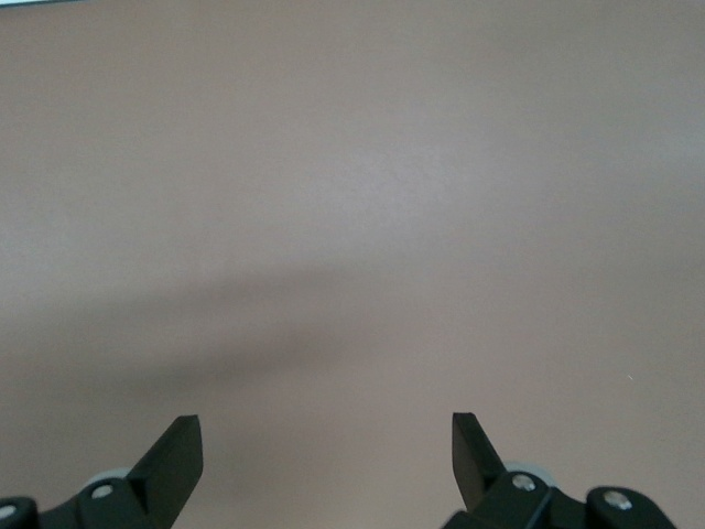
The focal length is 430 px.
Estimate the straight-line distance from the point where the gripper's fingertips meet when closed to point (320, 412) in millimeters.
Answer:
442

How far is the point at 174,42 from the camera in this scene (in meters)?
0.544

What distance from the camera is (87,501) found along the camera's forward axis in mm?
101

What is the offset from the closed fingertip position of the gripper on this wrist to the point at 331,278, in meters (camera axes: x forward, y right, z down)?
(0.404, -0.021, -0.044)

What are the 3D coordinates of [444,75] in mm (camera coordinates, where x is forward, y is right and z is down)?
(555, 117, -249)

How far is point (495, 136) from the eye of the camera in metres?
0.561

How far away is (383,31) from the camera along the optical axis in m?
0.550

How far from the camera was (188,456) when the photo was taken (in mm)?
140

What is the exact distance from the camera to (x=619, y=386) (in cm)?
59.1

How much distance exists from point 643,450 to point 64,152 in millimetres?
883

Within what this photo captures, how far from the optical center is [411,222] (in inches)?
22.26

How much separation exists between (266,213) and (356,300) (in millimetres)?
165

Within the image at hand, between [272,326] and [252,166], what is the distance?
212mm

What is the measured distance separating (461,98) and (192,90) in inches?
13.73

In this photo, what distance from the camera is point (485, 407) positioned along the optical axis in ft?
1.924

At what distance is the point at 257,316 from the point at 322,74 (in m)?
0.329

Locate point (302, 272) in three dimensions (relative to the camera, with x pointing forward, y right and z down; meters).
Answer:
(0.566, -0.070, 0.009)

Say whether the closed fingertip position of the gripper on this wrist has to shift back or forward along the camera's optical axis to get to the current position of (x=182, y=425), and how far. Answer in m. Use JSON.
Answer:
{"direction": "back", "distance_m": 0.024}

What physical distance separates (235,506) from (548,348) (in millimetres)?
483

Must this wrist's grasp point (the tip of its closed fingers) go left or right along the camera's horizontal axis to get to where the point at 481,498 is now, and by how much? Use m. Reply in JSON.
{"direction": "right", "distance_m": 0.043}

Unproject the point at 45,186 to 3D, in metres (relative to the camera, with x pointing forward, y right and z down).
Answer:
(0.546, -0.401, -0.103)

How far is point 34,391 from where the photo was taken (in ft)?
1.849
